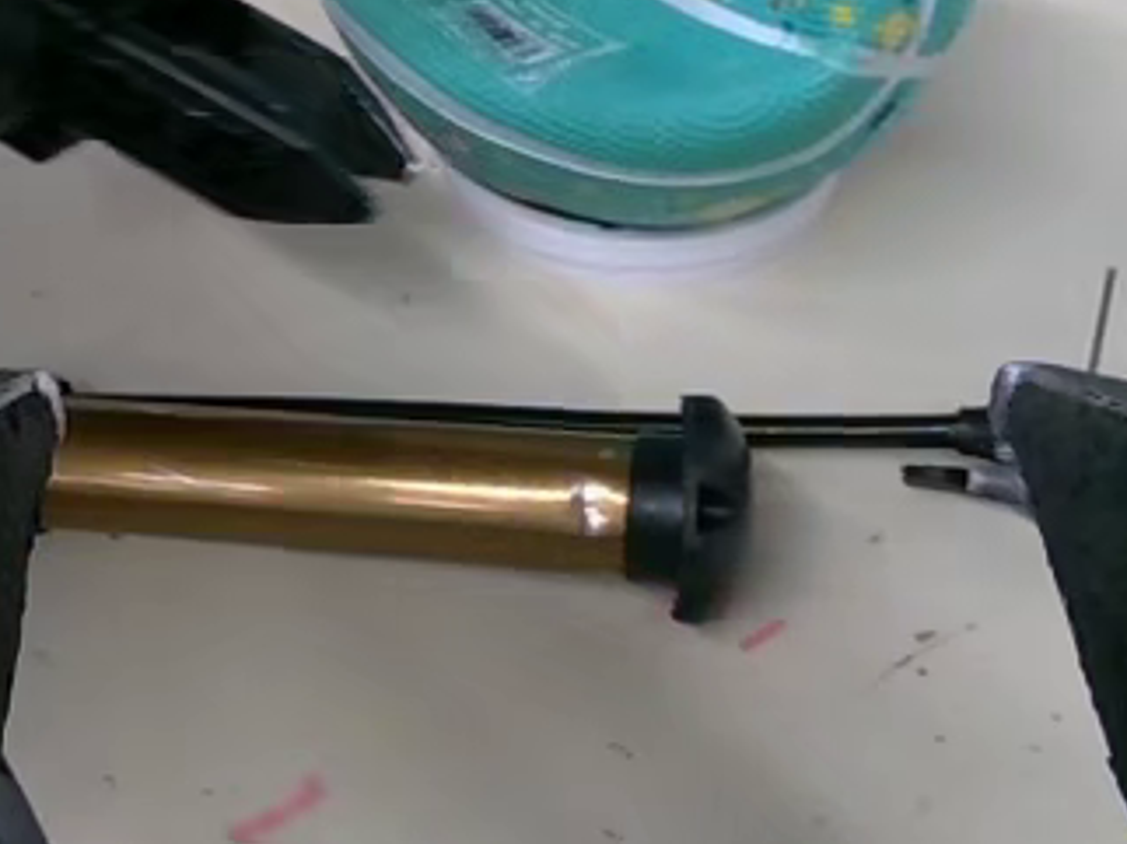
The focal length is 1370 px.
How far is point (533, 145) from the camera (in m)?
0.319
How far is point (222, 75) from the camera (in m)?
0.291
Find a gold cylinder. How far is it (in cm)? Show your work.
Position in the image: (197, 474)
Edge pixels: (334, 552), (344, 423)
Size in the image = √((344 - 334)² + (552 - 423)²) = 129 px
Physical size ≈ 2.7 cm
Distance = focal length · physical size / size in the image = 1370 · 2.7 / 129 = 28.7 cm
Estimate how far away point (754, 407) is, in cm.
31.6
